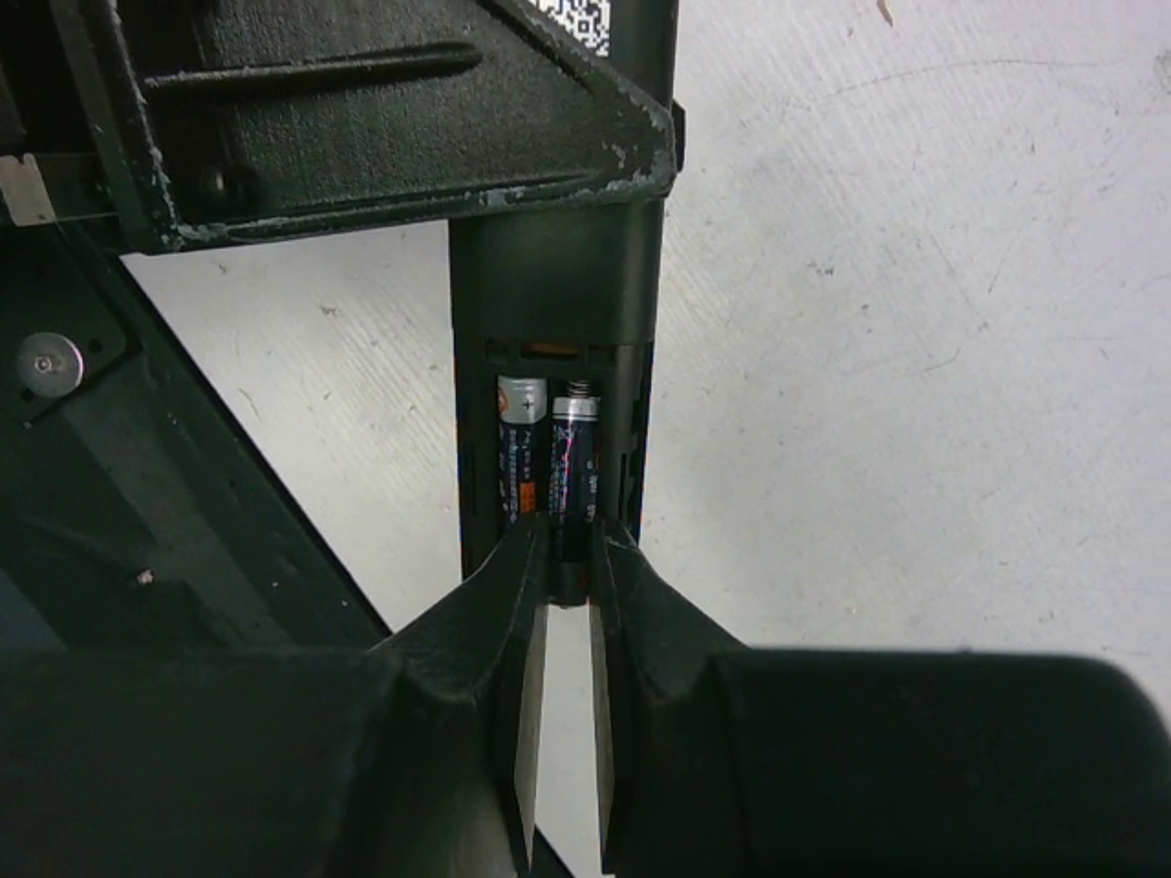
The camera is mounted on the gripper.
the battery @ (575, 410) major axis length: 0.038m
